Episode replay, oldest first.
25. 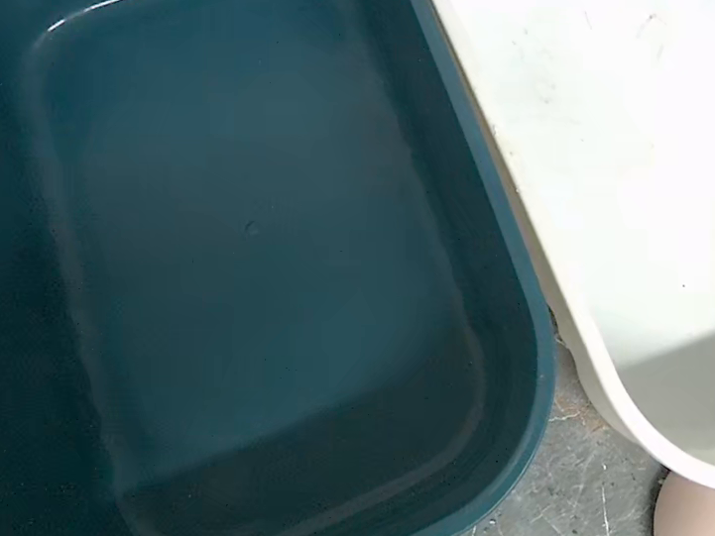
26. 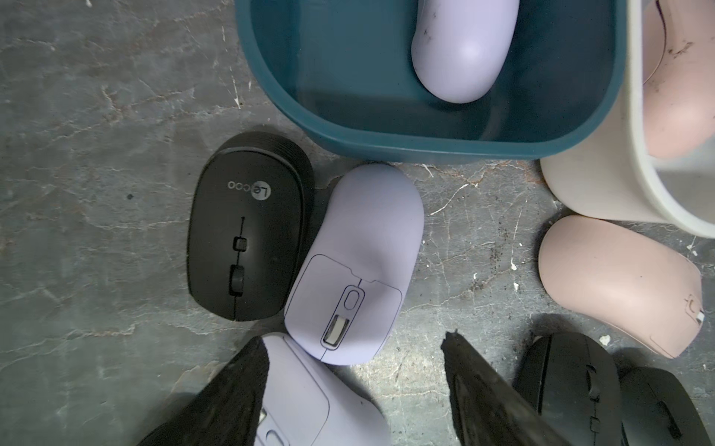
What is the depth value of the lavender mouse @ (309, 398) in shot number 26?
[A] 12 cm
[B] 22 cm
[A]
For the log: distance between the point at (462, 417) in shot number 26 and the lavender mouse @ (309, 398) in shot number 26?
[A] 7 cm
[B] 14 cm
[A]
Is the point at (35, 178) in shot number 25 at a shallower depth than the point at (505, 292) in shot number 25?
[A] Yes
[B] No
[B]
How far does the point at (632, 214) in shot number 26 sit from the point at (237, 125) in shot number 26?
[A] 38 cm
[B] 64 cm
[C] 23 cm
[C]
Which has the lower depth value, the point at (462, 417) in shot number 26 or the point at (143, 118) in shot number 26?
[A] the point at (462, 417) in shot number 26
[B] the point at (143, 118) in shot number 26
[A]
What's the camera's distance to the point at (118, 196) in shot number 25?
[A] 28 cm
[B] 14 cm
[A]
